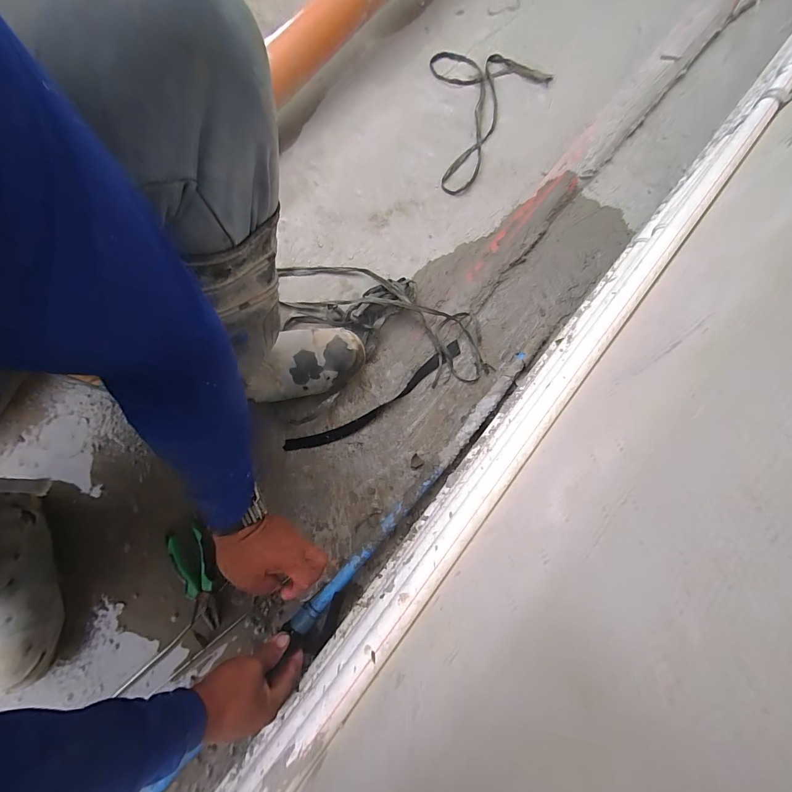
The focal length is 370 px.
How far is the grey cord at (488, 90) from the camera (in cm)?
80.0
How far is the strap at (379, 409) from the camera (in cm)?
64.6
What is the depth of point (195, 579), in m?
0.56
